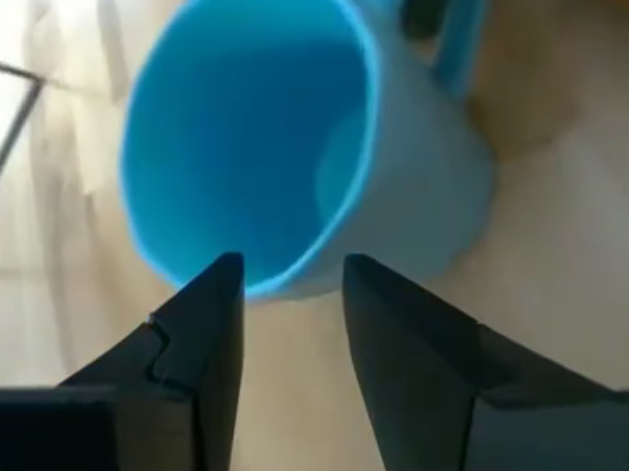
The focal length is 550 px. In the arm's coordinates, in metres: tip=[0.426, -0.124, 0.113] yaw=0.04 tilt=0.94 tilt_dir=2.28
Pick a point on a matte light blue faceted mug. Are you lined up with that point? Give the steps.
Matte light blue faceted mug: at (305, 157)
Where the gripper would land if lowered vertically: (312, 279)
Offset right in the image ≈ -0.042 m
Offset up in the image ≈ 0.057 m
Image right, in the arm's axes = (cos(yaw), sin(yaw)) = (cos(0.04), sin(0.04)) = (0.999, 0.040)
Image up, in the arm's axes = (-sin(yaw), cos(yaw)) = (-0.040, 0.999)
Move = offset right × image right + offset up × image up = -0.042 × (0.999, 0.040) + 0.057 × (-0.040, 0.999) = (-0.044, 0.055) m
New position = tip + move = (0.426, -0.124) + (-0.044, 0.055) = (0.382, -0.069) m
Length of the move = √((-0.044)² + 0.055²) = 0.070 m
Lined up (within 0.02 m)? 0.070 ≥ 0.02, so no
